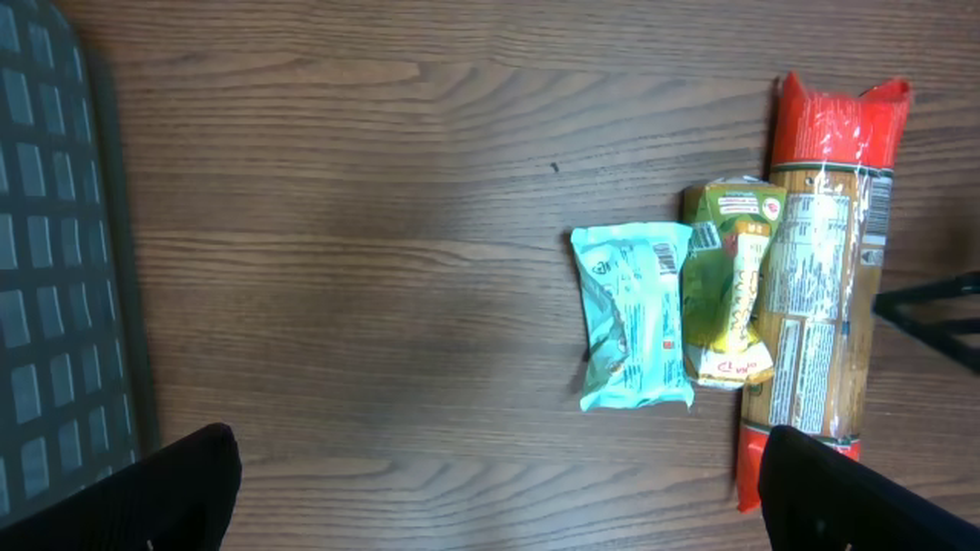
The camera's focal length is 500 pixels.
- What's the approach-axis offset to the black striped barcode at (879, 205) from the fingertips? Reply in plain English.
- The black striped barcode at (879, 205) lies ahead of the gripper tips, along the gripper axis, by 9.5 in.
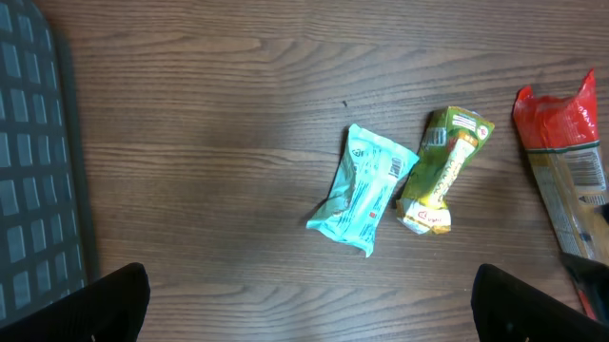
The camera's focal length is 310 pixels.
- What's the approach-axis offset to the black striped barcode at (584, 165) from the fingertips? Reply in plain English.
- The black striped barcode at (584, 165) lies ahead of the gripper tips, along the gripper axis, by 8.4 in.
